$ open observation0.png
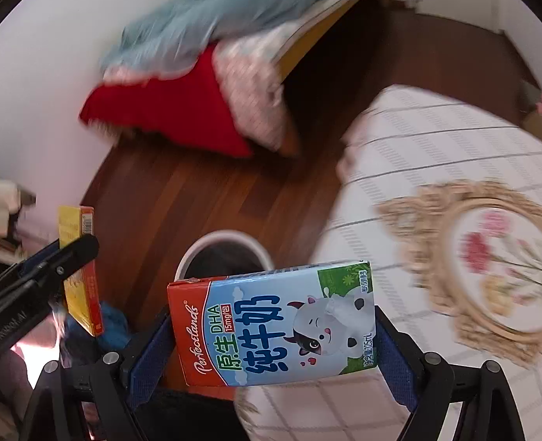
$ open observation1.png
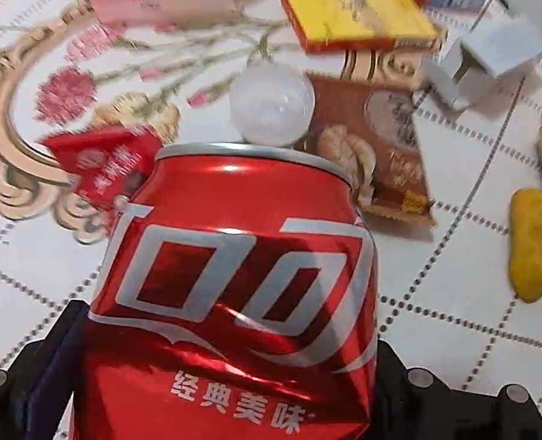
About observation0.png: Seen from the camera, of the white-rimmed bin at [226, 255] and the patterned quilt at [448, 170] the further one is the white-rimmed bin.
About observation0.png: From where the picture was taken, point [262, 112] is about 603 mm away.
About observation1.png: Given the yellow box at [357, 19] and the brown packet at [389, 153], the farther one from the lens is the yellow box.
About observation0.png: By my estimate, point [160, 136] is 1342 mm from the camera.
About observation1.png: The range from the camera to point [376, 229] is 186 mm.
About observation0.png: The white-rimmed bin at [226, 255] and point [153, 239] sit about 592 mm from each other.
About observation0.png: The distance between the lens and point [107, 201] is 1319 mm.
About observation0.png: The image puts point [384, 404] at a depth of 173 mm.
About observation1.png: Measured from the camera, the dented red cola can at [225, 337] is 73 mm away.
